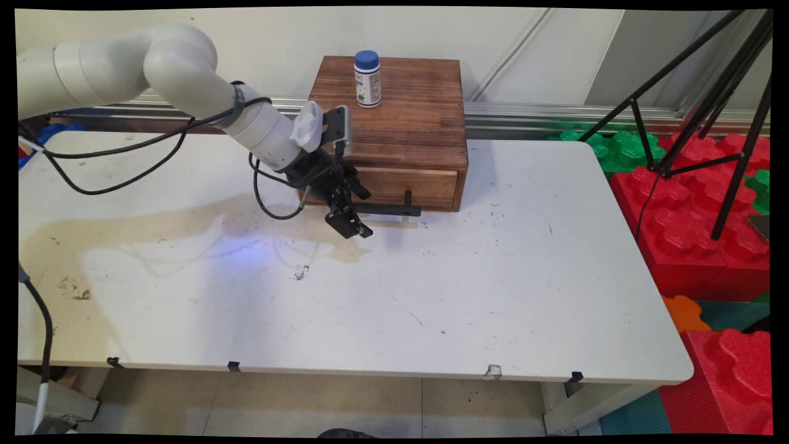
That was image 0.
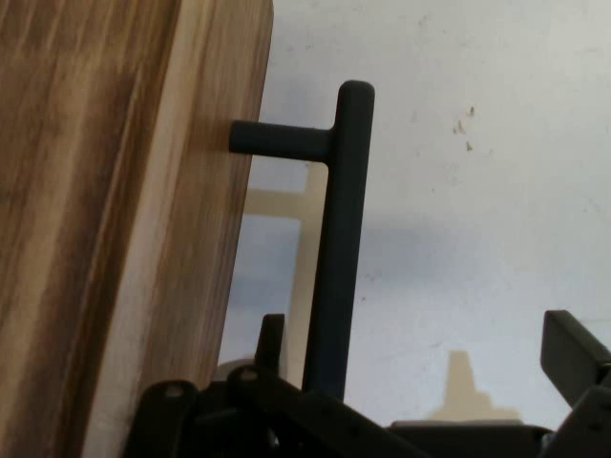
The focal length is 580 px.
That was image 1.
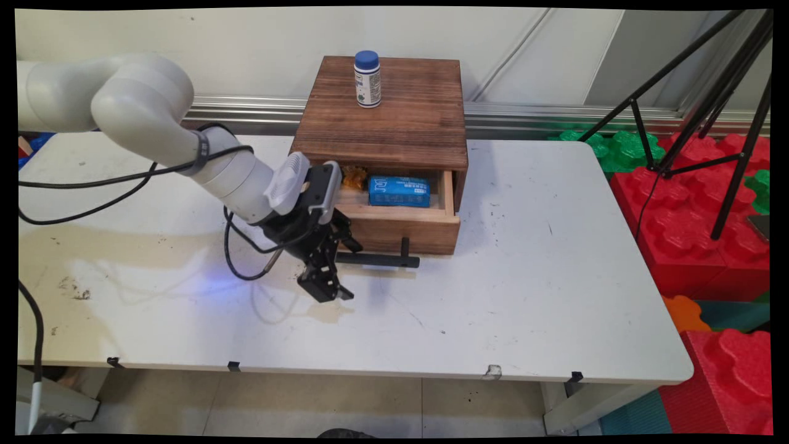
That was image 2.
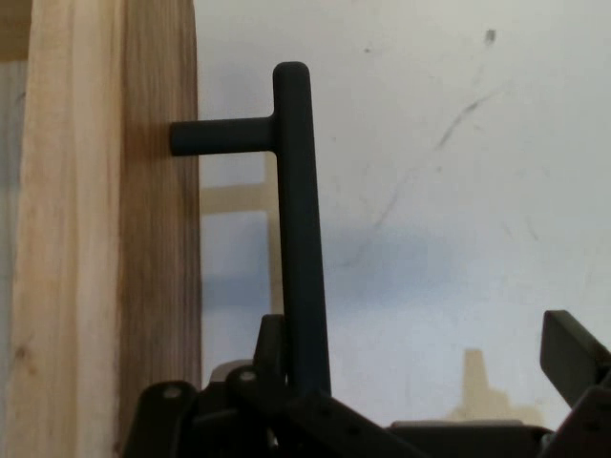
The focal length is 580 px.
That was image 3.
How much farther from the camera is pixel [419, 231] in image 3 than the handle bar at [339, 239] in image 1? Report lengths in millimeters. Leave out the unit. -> 62
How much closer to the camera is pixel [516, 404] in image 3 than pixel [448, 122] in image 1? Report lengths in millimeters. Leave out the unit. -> 41
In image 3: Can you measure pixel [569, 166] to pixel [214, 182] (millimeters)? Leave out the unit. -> 173
